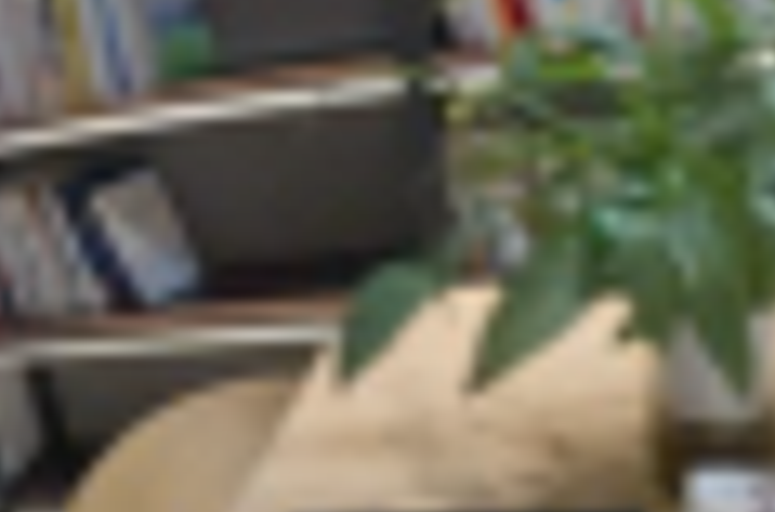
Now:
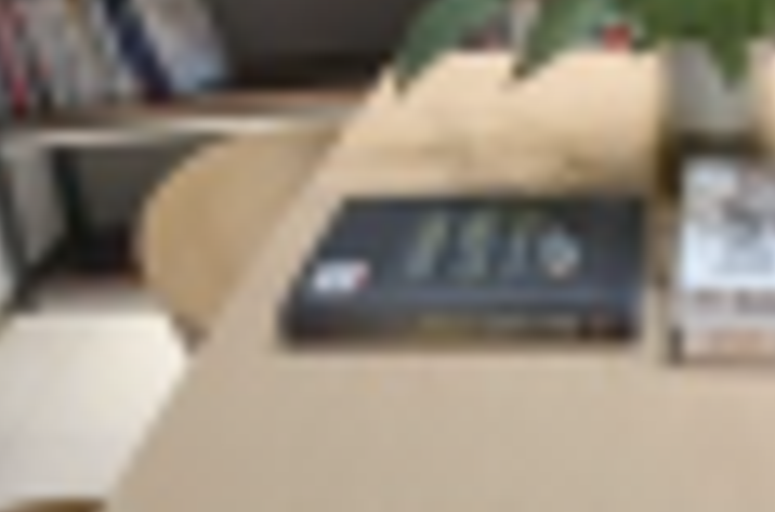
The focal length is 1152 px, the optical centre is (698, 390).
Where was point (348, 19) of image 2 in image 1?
[321, 219]
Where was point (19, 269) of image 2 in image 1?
out of view
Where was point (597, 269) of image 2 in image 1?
out of view
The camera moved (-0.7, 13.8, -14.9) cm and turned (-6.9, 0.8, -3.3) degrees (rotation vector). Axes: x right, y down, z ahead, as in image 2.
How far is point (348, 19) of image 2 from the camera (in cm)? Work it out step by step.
Same point in image 1: (321, 219)
Lens distortion: too large to triangulate
Depth: about 230.9 cm
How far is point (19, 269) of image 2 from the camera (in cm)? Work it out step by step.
Same point in image 1: out of view, so can't triangulate
Depth: about 232.2 cm
